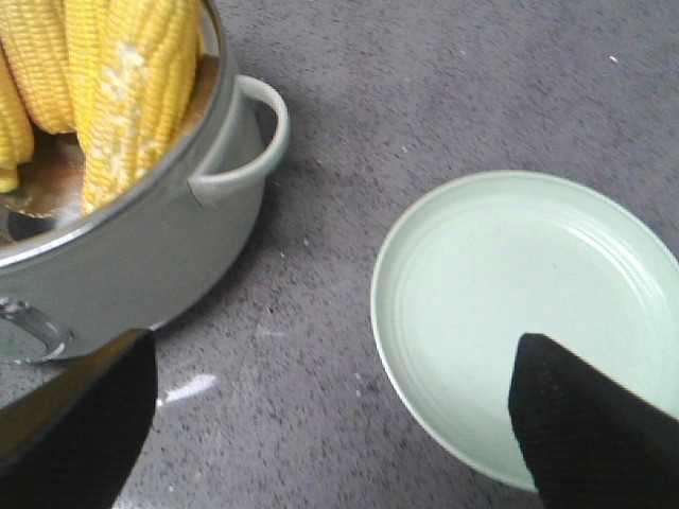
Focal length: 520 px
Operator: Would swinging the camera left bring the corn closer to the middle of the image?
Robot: yes
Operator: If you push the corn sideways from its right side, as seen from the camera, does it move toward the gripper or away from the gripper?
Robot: away from the gripper
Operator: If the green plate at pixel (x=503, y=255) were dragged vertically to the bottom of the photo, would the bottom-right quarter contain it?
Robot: yes
